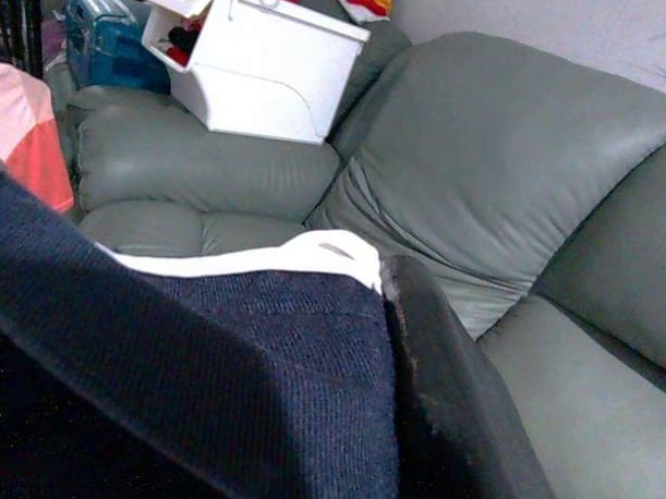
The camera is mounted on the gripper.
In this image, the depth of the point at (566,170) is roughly 0.710 meters.
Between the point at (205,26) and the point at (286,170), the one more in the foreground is the point at (205,26).
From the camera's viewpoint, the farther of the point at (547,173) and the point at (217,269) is the point at (547,173).
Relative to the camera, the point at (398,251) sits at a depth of 0.845 meters.
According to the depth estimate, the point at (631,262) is 0.648 meters from the camera.
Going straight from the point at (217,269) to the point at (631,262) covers 0.732 meters.
